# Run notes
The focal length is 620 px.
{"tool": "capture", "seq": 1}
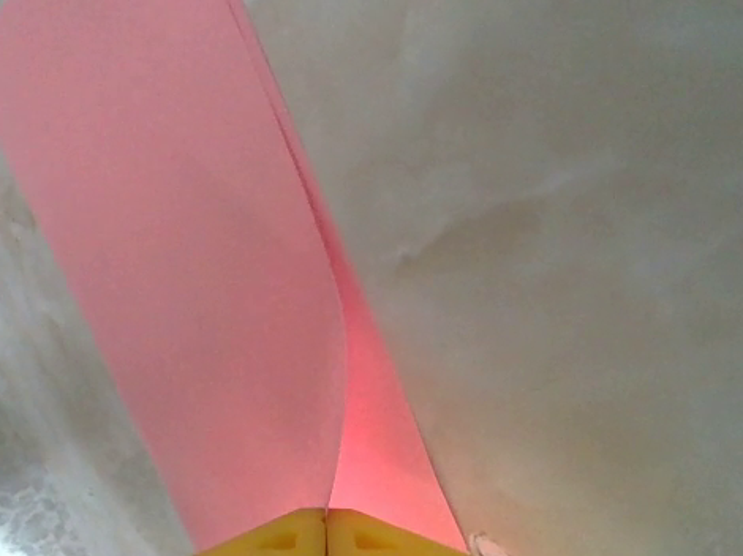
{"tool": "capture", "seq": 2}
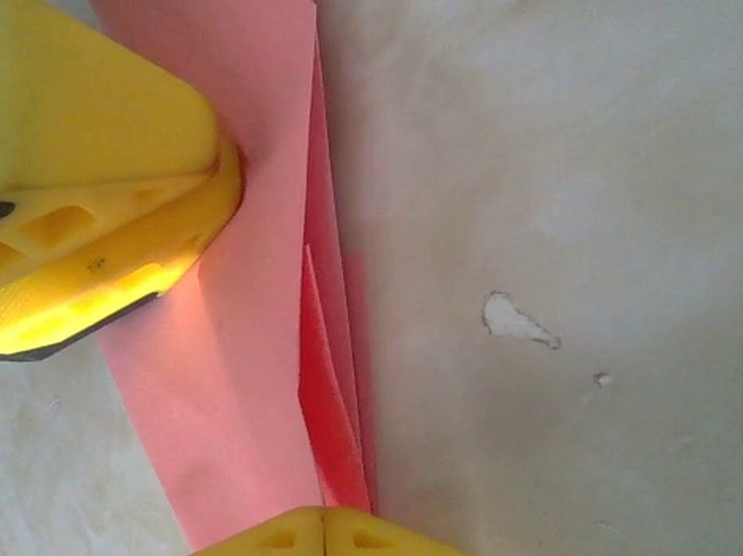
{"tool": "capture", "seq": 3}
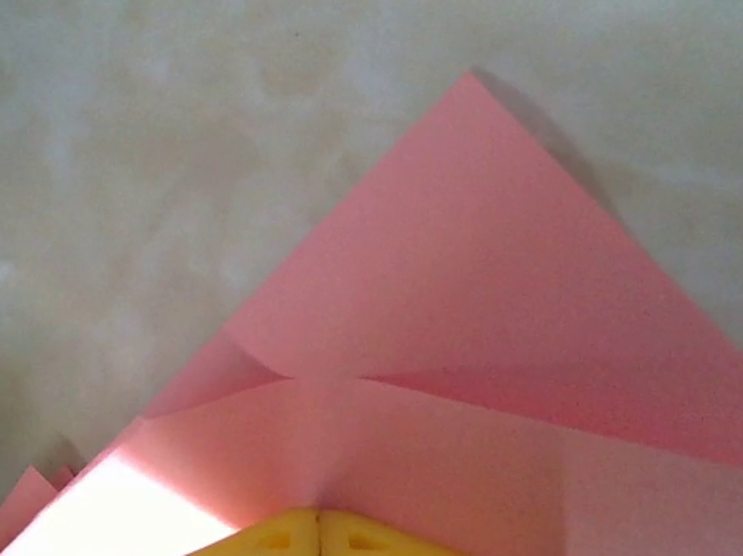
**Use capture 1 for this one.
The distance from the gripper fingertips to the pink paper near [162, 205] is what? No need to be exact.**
7 centimeters

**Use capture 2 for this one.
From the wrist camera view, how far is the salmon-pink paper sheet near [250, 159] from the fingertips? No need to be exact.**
7 centimeters

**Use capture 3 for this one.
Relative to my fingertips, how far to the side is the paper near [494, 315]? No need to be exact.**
2 centimeters right

